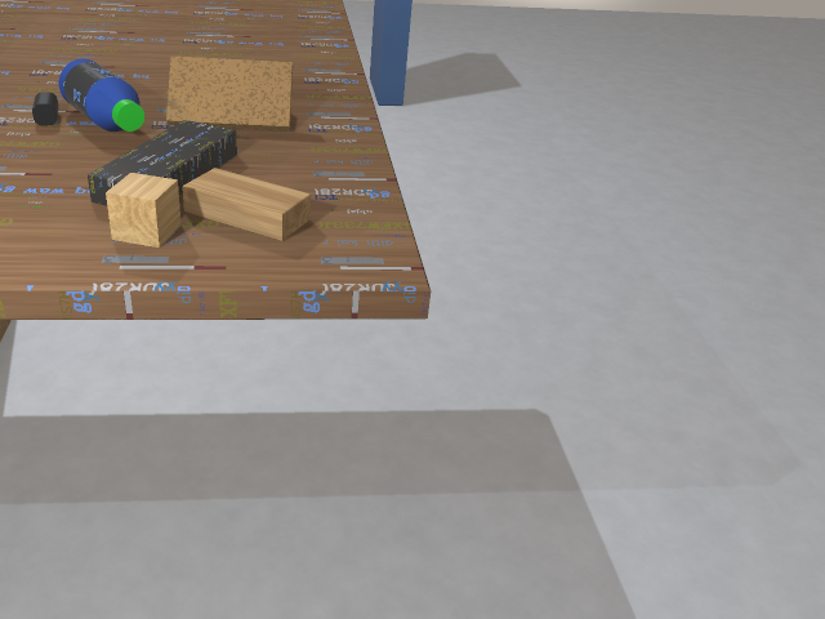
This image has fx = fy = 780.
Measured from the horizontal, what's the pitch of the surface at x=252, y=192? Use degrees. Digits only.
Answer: 0
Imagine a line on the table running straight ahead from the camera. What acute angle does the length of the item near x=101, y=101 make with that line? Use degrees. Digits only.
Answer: 45
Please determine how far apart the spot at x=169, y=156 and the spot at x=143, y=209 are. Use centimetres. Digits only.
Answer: 12.3
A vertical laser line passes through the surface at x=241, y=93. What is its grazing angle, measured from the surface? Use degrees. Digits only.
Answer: 42
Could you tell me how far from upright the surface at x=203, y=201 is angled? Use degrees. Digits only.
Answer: 0
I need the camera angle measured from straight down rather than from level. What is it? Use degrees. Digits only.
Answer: 57
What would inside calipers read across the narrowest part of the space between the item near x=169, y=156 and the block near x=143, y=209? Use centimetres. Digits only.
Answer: 0.5
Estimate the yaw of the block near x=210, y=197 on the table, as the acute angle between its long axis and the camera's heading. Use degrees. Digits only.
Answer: 70
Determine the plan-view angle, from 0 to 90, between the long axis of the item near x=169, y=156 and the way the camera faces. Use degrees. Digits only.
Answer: 15
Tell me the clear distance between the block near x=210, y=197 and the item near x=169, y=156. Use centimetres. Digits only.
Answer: 2.2
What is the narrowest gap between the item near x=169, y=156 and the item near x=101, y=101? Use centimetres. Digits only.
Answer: 4.2
